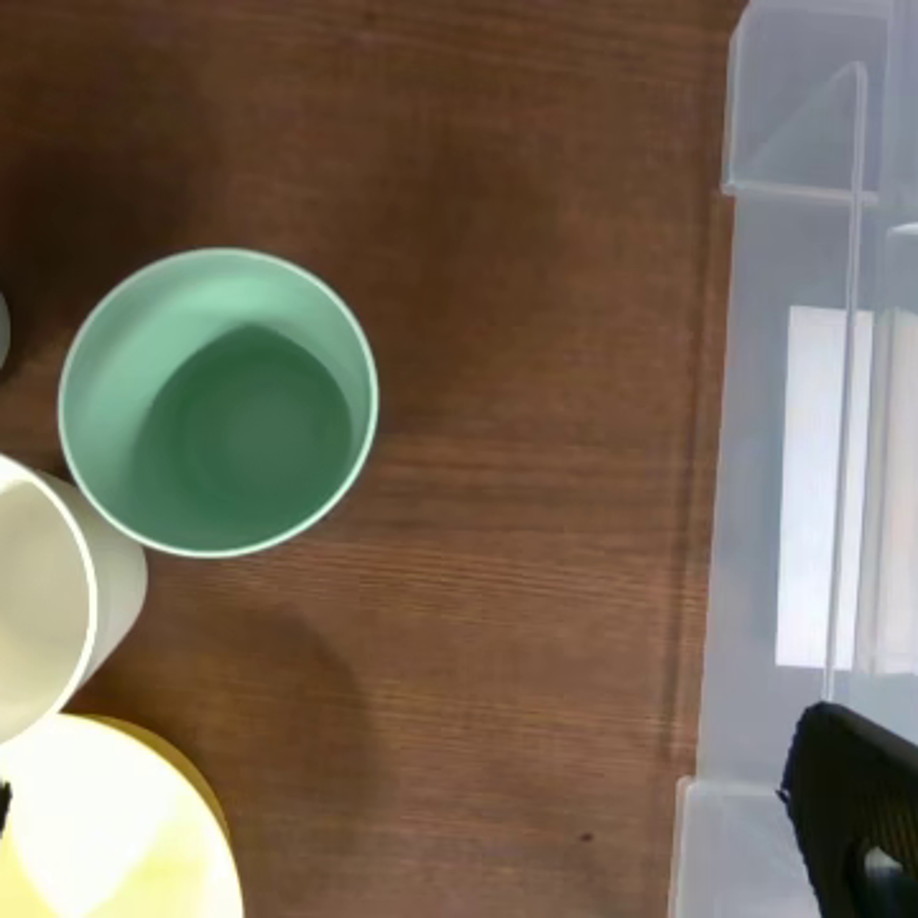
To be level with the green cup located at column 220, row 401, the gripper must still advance 19 centimeters.
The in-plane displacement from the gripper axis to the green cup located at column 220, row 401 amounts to 6 centimeters to the left and 3 centimeters down.
